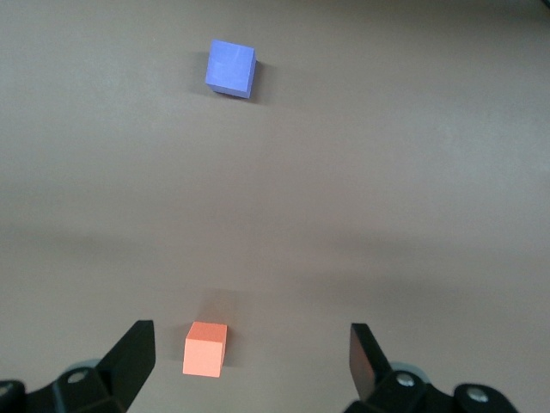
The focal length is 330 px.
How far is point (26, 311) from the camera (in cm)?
57.6
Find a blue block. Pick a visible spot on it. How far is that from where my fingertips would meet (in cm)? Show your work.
Where the fingertips would meet: pixel (255, 329), depth ≈ 16.4 cm
Blue block: pixel (232, 62), depth ≈ 46.1 cm
Ahead = object depth − fingertip depth = 46.1 − 16.4 = 29.7 cm
Right of the fingertips ≈ -5.1 cm
Down from the fingertips ≈ -26.2 cm
Straight-line distance = √(ahead² + right² + down²) = √(29.7² + (-5.1)² + (-26.2)²) = 39.9 cm
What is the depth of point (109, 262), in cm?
56.5
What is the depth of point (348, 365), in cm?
60.3
